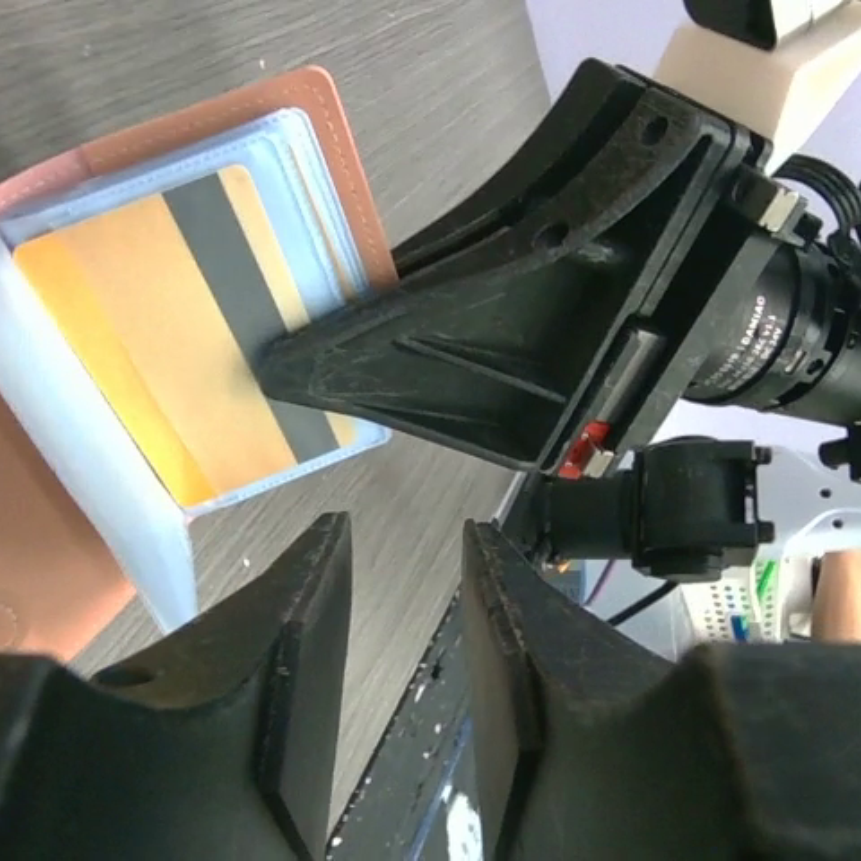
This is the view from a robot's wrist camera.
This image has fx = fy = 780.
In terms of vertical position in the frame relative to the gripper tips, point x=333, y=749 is further down.
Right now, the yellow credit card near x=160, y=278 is 7.9 centimetres from the gripper tips.
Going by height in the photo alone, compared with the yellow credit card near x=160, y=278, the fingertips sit lower.
